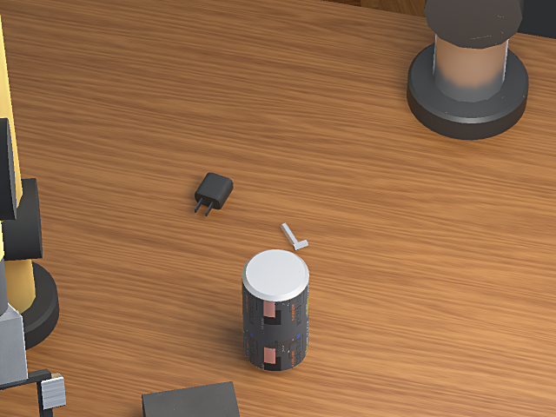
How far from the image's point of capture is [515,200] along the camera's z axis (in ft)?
7.897

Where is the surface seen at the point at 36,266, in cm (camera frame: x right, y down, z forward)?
(-24.9, 6.0, 230.2)

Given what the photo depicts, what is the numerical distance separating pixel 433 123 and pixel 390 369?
0.331 meters

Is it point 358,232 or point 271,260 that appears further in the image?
point 358,232

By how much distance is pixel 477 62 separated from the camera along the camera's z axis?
7.901ft

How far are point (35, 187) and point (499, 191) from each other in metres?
0.535

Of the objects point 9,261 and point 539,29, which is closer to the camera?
point 9,261

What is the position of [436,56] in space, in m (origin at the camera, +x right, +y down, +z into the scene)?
(0.174, -0.167, 2.443)

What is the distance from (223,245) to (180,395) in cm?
22.6

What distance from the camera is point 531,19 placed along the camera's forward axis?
3.676 m

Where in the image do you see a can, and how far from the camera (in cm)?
[275, 310], 217.6 cm

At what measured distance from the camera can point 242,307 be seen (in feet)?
7.268

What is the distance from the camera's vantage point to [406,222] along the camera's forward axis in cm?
238.6

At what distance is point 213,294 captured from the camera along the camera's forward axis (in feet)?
7.620

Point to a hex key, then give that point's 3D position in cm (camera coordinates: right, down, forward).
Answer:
[293,239], at (1.6, 3.3, 236.2)

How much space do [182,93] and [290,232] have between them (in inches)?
9.58

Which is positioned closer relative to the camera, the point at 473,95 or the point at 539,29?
the point at 473,95

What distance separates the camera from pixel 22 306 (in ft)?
7.399

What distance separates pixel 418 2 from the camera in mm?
3142
